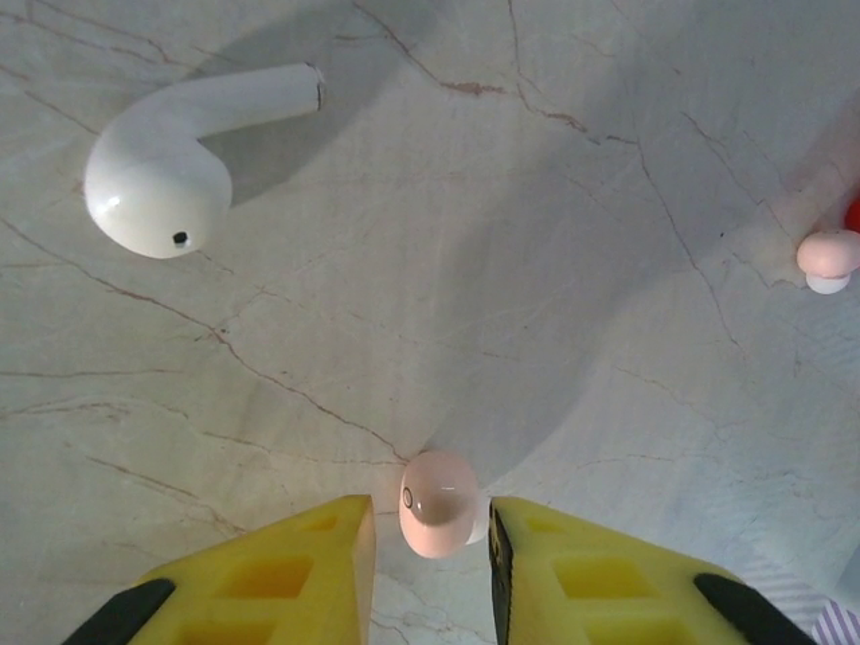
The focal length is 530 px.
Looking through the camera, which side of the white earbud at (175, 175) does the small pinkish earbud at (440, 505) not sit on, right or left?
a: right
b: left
b
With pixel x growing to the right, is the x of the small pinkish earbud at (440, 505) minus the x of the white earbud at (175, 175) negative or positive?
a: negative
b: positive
b
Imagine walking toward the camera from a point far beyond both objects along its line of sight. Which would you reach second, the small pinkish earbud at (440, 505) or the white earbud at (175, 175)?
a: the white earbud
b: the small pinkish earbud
a
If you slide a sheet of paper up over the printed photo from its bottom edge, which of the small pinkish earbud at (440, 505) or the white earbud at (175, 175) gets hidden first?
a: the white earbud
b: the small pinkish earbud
b
